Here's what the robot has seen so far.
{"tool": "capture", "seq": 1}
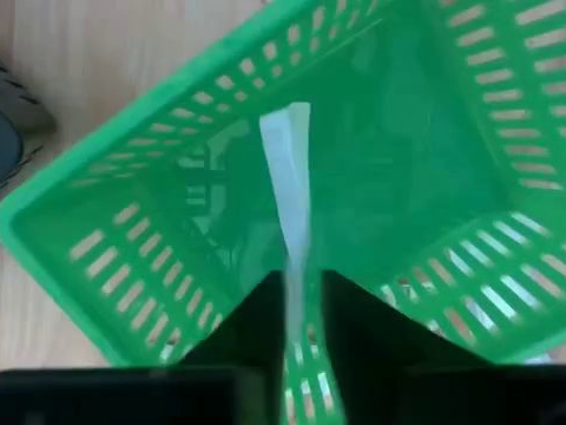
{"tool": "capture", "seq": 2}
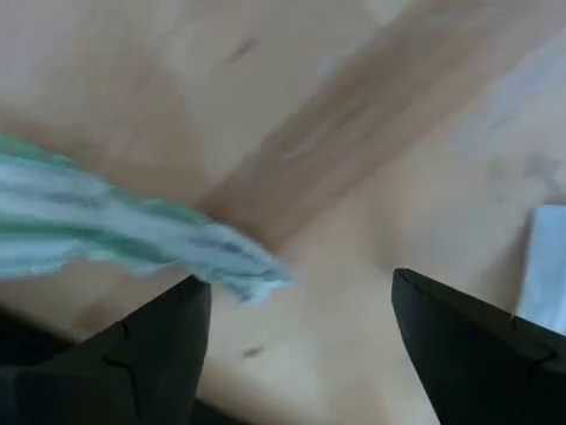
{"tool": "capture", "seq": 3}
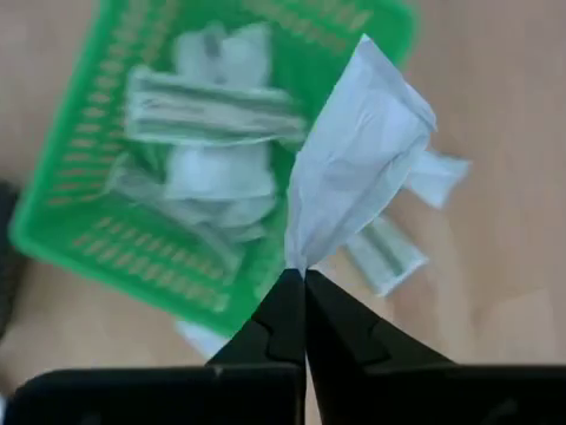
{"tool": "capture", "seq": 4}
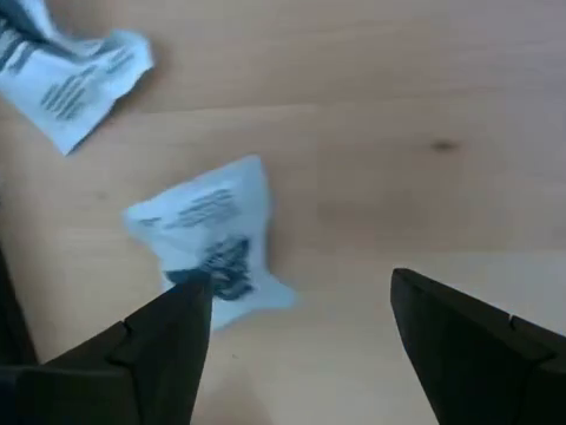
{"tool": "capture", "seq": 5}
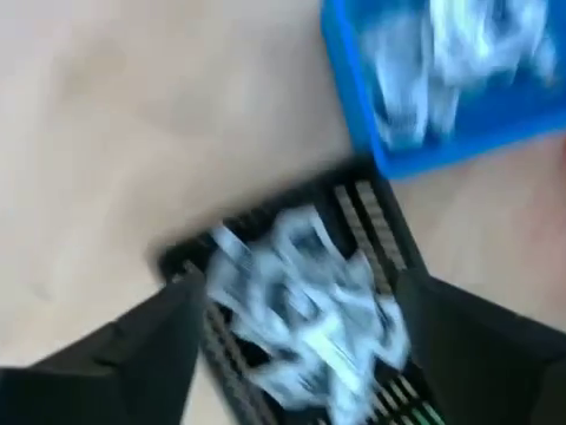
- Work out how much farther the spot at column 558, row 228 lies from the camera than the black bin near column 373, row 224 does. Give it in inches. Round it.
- about 2 inches
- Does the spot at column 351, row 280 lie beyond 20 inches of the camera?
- no
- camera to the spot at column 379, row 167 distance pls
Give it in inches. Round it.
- about 7 inches
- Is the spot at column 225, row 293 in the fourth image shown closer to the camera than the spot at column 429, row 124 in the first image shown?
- yes
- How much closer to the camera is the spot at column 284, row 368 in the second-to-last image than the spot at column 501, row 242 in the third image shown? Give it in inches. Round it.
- 3 inches
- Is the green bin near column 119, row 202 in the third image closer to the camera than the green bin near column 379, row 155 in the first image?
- no
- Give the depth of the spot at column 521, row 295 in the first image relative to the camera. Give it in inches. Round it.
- about 5 inches
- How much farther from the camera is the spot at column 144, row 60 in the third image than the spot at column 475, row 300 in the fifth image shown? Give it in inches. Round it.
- 4 inches
